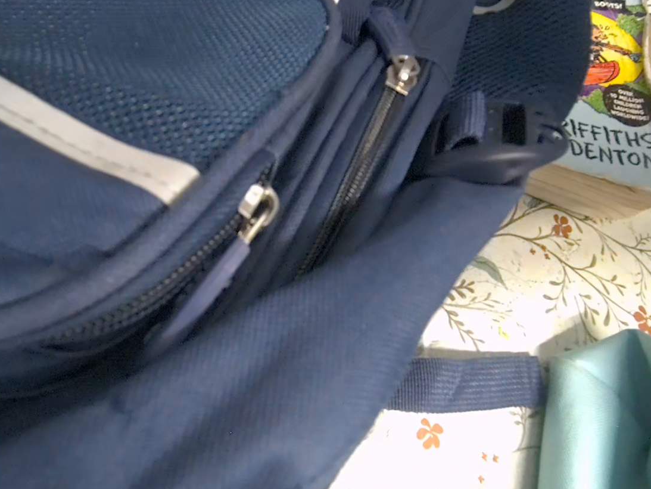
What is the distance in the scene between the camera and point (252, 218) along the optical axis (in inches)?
3.69

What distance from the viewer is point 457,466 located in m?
0.190

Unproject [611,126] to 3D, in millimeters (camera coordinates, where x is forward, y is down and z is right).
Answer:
(282, -64, 168)

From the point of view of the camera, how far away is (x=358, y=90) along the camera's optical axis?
13.3 centimetres

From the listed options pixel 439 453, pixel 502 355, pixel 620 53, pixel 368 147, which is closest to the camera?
pixel 368 147

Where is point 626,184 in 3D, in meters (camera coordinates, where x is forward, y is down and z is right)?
(0.268, -0.030, 0.169)

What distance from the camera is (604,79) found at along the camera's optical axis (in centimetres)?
29.6

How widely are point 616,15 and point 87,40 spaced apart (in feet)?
1.154

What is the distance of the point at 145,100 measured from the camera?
84mm

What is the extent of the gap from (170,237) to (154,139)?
0.021 meters

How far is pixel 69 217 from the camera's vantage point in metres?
0.068

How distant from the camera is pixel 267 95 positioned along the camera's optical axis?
0.322 ft

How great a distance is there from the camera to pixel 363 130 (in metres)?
0.131

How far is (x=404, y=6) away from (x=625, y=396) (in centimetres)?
20.2

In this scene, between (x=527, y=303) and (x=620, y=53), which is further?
(x=620, y=53)

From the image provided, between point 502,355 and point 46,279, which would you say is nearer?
point 46,279

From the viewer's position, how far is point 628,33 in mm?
317

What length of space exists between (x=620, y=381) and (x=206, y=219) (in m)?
0.233

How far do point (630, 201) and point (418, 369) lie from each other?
0.579ft

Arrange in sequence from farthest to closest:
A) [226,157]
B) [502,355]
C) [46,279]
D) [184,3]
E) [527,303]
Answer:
[527,303] > [502,355] > [184,3] > [226,157] > [46,279]

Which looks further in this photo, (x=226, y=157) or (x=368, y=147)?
(x=368, y=147)

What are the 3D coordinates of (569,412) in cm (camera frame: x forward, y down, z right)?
(20.7, 7.6, 11.4)
